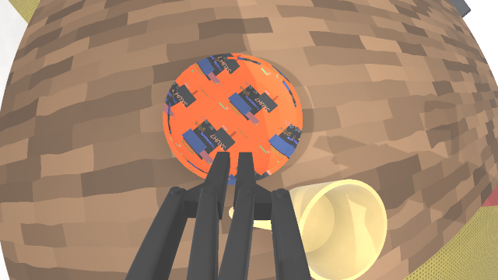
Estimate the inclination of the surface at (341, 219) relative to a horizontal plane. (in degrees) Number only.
89
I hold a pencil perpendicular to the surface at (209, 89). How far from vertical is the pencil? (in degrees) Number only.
0
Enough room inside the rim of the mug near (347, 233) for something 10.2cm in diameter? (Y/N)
N
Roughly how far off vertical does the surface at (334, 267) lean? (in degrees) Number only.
0
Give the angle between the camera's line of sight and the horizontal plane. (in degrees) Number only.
74
